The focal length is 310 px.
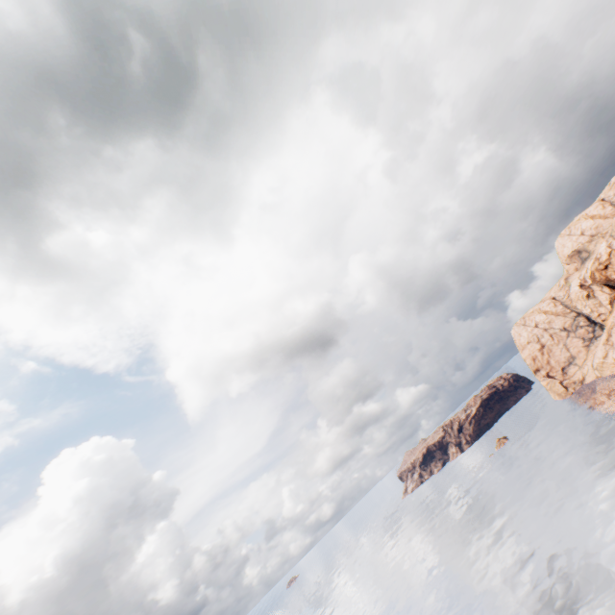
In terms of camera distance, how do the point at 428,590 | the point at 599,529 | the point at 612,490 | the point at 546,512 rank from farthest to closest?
the point at 428,590 > the point at 546,512 > the point at 612,490 > the point at 599,529

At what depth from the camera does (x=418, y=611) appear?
67.8m

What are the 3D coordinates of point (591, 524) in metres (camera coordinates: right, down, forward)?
(45.02, 34.35, 48.75)

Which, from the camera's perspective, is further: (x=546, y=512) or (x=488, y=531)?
(x=488, y=531)

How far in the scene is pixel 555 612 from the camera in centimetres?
4072

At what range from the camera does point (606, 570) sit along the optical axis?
39.9 metres

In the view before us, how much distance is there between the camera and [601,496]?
5228 cm

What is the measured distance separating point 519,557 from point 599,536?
16129mm

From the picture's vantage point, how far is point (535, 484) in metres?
73.1

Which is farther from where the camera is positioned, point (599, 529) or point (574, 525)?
point (574, 525)

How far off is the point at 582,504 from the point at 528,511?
14897mm

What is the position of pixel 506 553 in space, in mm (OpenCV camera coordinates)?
(38704, 47843, 59688)

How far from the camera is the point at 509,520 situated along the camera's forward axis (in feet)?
227

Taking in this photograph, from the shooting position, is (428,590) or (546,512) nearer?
(546,512)

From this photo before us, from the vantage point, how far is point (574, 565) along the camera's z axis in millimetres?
44750

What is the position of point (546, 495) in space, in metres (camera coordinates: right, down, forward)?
(51.11, 40.21, 65.81)

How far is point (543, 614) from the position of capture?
4197 centimetres

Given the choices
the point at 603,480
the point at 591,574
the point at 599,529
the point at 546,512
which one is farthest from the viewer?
the point at 546,512

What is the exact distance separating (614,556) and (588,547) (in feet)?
17.6

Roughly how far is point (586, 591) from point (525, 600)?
10.7 metres

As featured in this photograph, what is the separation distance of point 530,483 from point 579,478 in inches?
662

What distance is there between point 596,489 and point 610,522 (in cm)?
1048

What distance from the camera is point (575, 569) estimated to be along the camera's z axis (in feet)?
144
